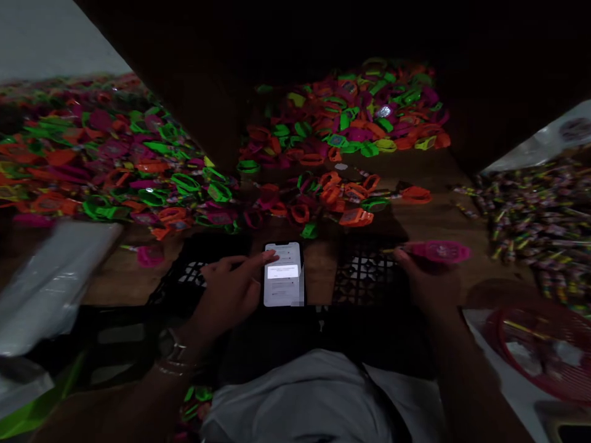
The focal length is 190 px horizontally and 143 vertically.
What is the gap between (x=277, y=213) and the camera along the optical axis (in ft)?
1.351

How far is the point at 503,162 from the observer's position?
0.373 meters

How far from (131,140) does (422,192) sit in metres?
0.657

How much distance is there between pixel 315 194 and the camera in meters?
0.408

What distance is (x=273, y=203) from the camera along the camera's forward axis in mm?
392

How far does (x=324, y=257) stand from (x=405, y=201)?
23.5cm

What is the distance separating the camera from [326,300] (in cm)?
31.9

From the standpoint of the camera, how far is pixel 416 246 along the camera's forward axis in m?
0.247

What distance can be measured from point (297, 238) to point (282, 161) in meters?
0.257

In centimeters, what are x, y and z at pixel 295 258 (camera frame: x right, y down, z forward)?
(0.0, 9.2, 35.7)

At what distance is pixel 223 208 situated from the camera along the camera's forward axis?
0.405 metres

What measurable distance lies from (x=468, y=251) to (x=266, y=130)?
0.504m

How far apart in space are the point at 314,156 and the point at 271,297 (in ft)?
1.393

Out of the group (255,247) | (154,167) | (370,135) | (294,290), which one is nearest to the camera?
(294,290)

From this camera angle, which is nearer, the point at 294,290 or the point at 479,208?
the point at 294,290

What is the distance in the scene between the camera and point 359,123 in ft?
1.592

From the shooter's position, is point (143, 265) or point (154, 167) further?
point (154, 167)

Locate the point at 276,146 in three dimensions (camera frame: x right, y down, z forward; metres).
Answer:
(-0.045, -0.247, 0.485)

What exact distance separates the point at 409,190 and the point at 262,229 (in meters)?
0.336

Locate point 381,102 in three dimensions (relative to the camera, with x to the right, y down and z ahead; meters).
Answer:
(0.216, -0.393, 0.474)

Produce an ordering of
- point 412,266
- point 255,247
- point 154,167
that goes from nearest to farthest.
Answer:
point 412,266, point 255,247, point 154,167

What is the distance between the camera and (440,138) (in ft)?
1.533

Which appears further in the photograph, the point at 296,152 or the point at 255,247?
the point at 296,152
